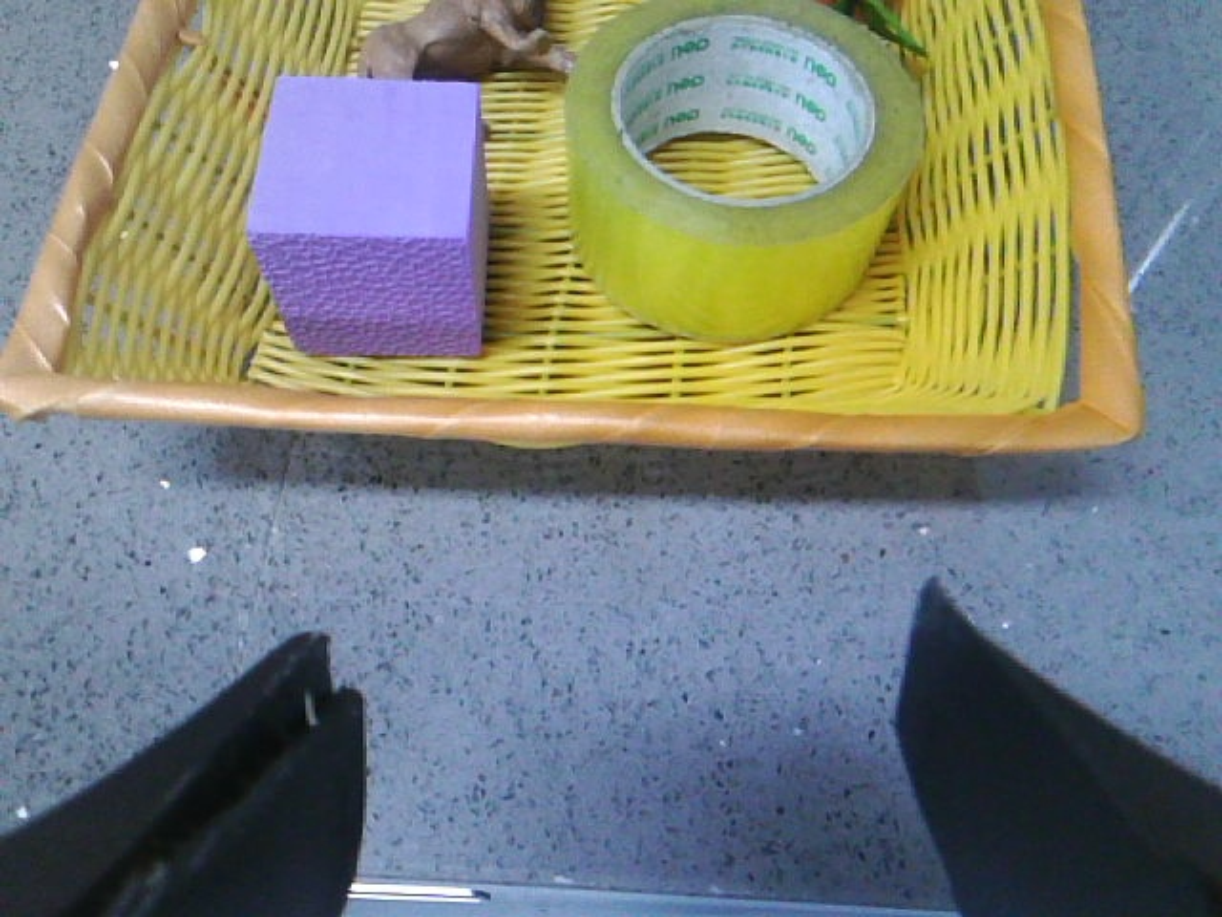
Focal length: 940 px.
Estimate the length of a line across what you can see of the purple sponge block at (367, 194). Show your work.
Physical size ≈ 8.3 cm
Edges: (367, 79), (367, 356)
Size in pixels = 356 - 79 = 277 px
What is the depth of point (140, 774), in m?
0.082
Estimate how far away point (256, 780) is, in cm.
8.8
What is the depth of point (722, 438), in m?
0.235
